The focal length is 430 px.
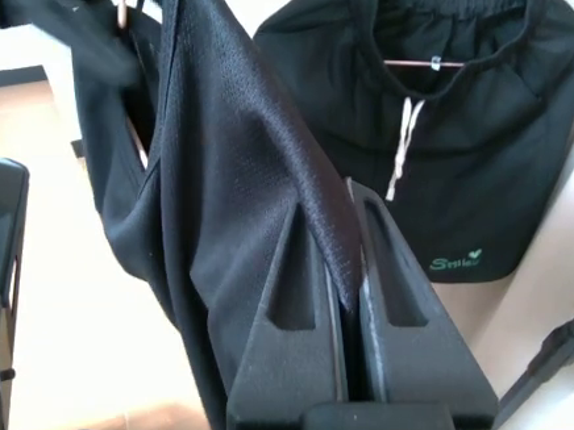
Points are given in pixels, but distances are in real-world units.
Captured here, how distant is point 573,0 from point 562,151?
0.199 metres

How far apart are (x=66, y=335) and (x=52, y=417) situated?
0.230m

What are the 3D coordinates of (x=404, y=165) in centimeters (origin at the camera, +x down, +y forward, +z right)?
(-7.5, 63.5, 17.9)

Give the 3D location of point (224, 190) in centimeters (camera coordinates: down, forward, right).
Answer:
(-0.8, 14.5, -2.1)

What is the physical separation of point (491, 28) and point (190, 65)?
0.525 m

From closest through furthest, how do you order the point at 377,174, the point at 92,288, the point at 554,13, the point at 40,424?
the point at 554,13
the point at 377,174
the point at 40,424
the point at 92,288

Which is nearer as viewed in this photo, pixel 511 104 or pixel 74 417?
pixel 511 104

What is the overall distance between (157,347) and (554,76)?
1.135m

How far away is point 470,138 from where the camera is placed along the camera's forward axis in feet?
2.018

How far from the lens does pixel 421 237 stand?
722 millimetres

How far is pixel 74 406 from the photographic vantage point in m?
1.085

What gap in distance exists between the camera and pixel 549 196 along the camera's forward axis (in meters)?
0.631

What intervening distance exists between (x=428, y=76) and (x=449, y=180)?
18.4 centimetres

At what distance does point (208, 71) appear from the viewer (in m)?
0.132

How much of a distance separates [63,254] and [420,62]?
4.336ft

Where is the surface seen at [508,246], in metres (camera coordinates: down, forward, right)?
(0.053, 0.695, 0.373)

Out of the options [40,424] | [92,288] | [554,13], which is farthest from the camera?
[92,288]

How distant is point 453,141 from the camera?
2.042ft

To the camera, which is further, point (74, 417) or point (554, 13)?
point (74, 417)

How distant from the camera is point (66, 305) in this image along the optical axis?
4.253 feet

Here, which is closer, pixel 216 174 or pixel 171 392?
pixel 216 174

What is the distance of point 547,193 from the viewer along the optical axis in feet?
2.055

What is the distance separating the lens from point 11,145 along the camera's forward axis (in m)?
1.869
